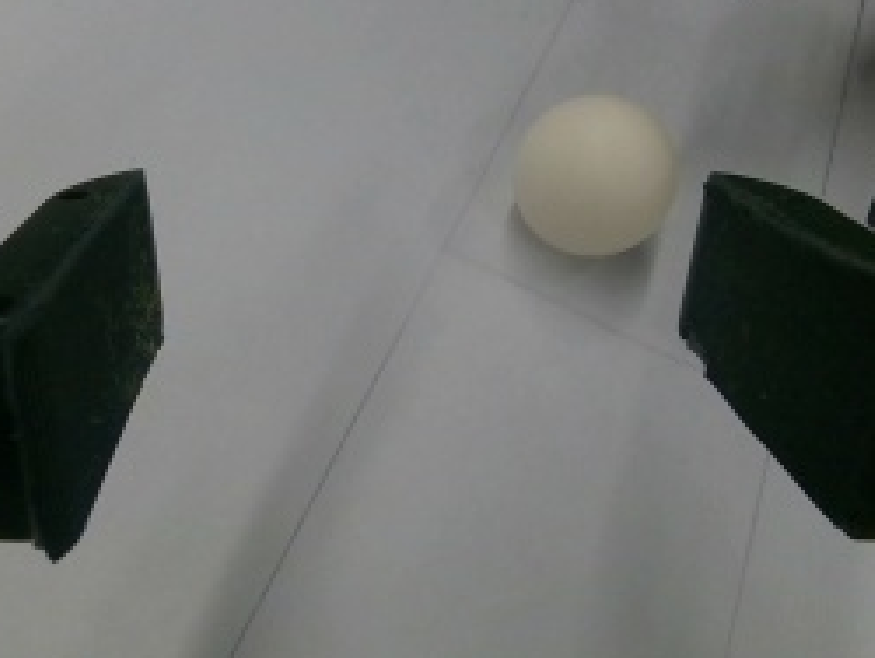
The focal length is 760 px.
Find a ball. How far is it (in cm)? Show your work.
Pixel: (593, 173)
Edge pixels: (512, 176), (677, 176)
Span in pixels = 677 − 512 = 165 px
Real span ≈ 3.9 cm
Distance from the camera = focal length × real span / span in pixels = 760 × 3.9 / 165 = 18.0 cm
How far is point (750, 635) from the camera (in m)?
0.16
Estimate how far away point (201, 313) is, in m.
0.18
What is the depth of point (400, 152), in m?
0.21
